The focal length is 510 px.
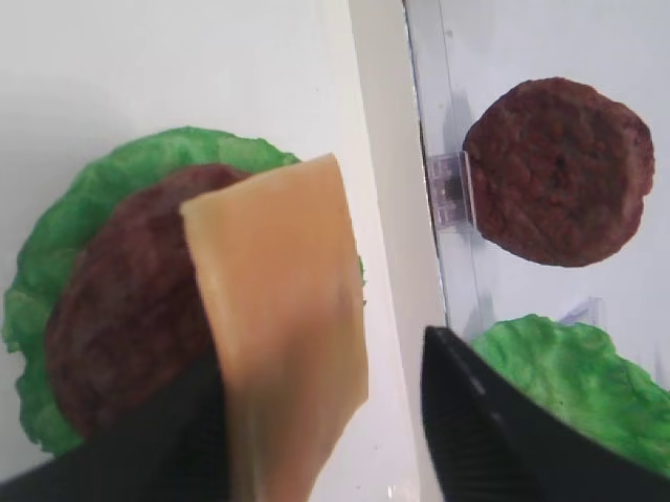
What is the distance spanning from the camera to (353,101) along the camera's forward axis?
22.1cm

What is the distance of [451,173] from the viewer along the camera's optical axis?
24.9 centimetres

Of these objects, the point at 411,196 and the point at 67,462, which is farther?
the point at 411,196

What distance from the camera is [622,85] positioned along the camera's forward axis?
1.165 feet

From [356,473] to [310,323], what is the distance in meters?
0.134

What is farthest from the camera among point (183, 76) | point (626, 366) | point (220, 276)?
point (626, 366)

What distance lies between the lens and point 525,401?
84 millimetres

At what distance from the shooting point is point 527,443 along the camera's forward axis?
2.81 inches

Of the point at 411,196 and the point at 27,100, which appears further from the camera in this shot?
the point at 411,196

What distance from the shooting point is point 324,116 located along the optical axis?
0.212m

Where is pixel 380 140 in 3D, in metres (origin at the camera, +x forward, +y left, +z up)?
(0.223, -0.019, 0.038)

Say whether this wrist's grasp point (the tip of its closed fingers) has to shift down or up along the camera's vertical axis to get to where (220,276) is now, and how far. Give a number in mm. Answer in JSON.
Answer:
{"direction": "up", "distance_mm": 19}

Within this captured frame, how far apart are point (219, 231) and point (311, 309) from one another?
0.126 feet

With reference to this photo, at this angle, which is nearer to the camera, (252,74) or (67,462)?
(67,462)

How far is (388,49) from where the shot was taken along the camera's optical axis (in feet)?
0.690

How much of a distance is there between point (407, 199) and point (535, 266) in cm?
12.2

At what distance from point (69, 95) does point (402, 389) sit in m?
0.182

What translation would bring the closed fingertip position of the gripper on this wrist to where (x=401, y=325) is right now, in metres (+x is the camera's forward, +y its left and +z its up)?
(0.116, -0.029, -0.018)

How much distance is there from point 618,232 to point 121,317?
0.604 feet

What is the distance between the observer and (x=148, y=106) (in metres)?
0.172

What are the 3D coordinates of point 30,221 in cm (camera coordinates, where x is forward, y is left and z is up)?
(15.2, 9.0, 0.2)

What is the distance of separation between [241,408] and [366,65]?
0.162 meters

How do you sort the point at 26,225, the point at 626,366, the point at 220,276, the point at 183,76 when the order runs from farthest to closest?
the point at 626,366 → the point at 183,76 → the point at 26,225 → the point at 220,276

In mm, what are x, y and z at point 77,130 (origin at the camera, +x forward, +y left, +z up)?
(160, 80, 30)

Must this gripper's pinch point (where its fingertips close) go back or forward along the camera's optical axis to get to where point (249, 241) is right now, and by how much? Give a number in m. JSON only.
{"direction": "back", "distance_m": 0.022}

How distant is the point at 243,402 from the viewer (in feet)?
0.320

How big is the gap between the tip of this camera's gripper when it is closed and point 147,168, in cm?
7.2
